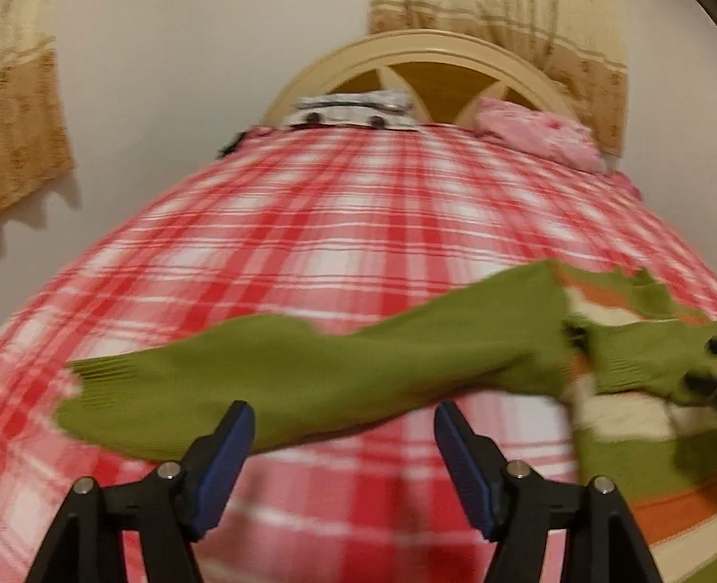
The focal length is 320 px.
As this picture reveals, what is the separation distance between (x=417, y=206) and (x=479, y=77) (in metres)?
1.383

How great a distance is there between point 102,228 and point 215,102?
3.246ft

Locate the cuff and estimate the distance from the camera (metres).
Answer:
(91,385), 0.166 metres

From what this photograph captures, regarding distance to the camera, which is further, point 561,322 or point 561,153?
point 561,153

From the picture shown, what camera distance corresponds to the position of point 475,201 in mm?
484

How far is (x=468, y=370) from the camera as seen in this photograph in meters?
0.178

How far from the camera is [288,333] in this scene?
19.5 cm

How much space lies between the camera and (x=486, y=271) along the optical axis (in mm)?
310

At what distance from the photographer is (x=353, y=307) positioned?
26.3cm

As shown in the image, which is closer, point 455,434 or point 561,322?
point 455,434

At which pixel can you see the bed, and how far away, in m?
[330, 260], 0.322 m

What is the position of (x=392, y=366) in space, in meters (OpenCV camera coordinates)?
(0.019, 0.040, 0.170)

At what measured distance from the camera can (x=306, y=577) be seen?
10.0 cm

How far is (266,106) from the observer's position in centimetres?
151.2

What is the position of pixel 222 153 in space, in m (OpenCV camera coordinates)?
(-0.688, -0.733, 1.435)

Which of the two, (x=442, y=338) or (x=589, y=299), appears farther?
(x=589, y=299)

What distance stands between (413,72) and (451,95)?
0.221 m

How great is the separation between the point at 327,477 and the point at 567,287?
0.283m

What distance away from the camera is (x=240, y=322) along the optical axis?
0.205m

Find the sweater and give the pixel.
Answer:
[627,380]
